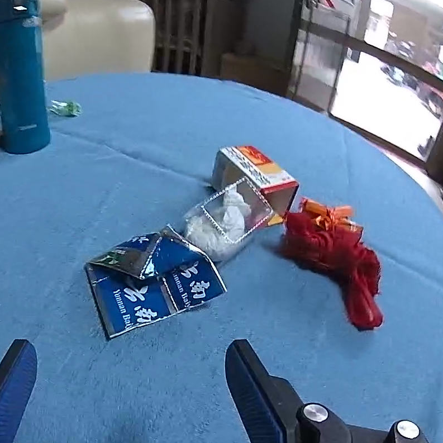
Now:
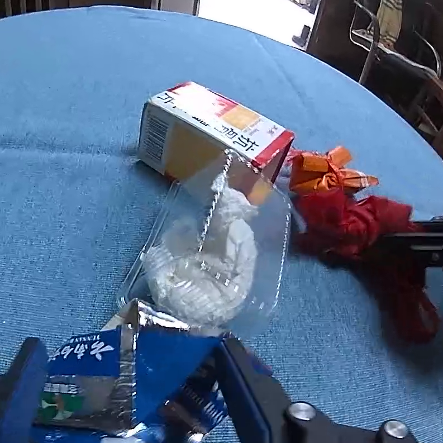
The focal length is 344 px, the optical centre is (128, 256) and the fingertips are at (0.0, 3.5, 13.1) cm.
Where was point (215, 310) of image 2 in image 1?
[211, 245]
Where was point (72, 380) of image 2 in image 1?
[125, 248]
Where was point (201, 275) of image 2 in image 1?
[209, 228]
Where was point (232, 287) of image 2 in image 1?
[222, 237]
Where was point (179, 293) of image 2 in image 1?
[195, 233]
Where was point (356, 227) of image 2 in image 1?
[317, 241]
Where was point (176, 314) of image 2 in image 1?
[191, 242]
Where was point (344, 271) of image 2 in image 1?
[316, 273]
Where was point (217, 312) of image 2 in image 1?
[211, 246]
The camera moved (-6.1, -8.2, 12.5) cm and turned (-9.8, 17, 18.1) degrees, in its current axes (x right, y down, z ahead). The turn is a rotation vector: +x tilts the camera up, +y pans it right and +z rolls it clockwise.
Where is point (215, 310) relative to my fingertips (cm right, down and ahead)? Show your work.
Same point in image 1: (211, 245)
Lens distortion: small
With the camera's turn undone = (211, 245) rotated by (9.8, -17, -18.1) degrees = (93, 177)
Shift in y = 177 − 310 = -133 px
Pixels from centre = 177 − 256 = -79 px
Depth = (focal length × move down − pixels from centre × move ahead) / shift = (344 × (-8.2) − (-79) × 12.5) / (-133) = (-2820.8 − (-987.5)) / (-133) = -1833.3 / (-133) = 13.8 cm
Right of the camera = (x − centre x) × depth / focal length = (215 − 128) × 13.8 / 344 = 3.5 cm
Down from the camera = (y − centre y) × depth / focal length = (310 − 256) × 13.8 / 344 = 2.2 cm
Offset = (right, down, depth) − fingertips = (3.5, 2.2, 13.8) − (0.0, 3.5, 13.1) = (3.5, -1.3, 0.7) cm
Between the fingers? maybe
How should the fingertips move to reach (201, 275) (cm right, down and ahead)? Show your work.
Same point in image 1: (209, 228)
Lens distortion: small
With the camera's turn undone = (209, 228) rotated by (9.8, -17, -18.1) degrees = (86, 161)
Shift in x = 86 − 201 = -115 px
Pixels from centre = 86 − 128 = -42 px
Depth = (focal length × move right − pixels from centre × move ahead) / shift = (344 × (-6.1) − (-42) × 12.5) / (-115) = (-2098.4 − (-525)) / (-115) = -1573.4 / (-115) = 13.7 cm
Right of the camera = (x − centre x) × depth / focal length = (201 − 128) × 13.7 / 344 = 2.9 cm
Down from the camera = (y − centre y) × depth / focal length = (275 − 256) × 13.7 / 344 = 0.8 cm
Offset = (right, down, depth) − fingertips = (2.9, 0.8, 13.7) − (0.0, 3.5, 13.1) = (2.9, -2.7, 0.6) cm
Between the fingers? no
